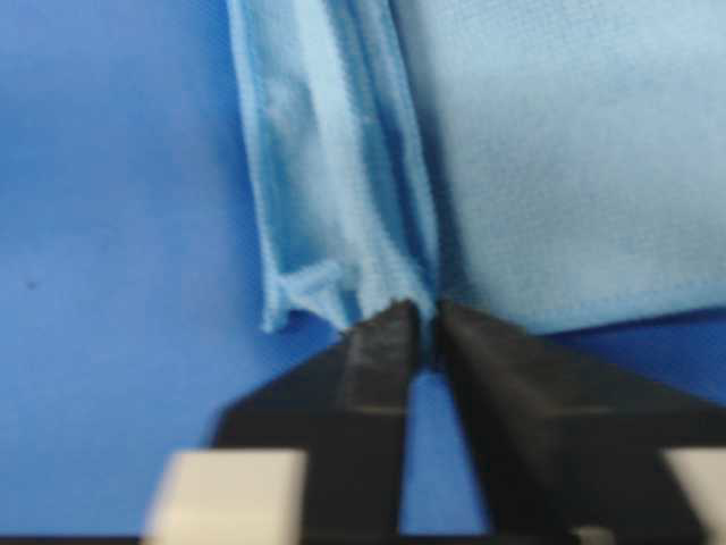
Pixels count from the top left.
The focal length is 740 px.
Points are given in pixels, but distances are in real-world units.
Point (533, 266) and point (697, 327) are 4 cm apart.
The depth of point (28, 467) is 21 cm.
Comparing point (702, 202) with point (126, 191), the object at greater depth is point (126, 191).
